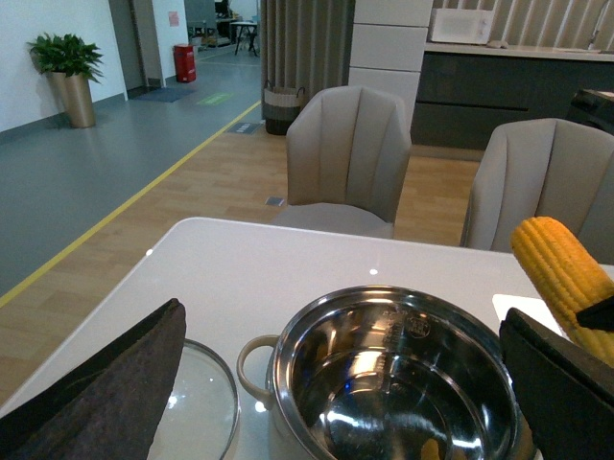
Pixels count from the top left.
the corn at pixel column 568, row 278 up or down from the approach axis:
down
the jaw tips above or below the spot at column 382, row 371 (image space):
above
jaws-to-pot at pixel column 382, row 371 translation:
right: 8.2 centimetres, down: 30.0 centimetres, forward: 23.7 centimetres
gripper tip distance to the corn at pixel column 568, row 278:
24.1 centimetres
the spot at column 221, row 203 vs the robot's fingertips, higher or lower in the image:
higher
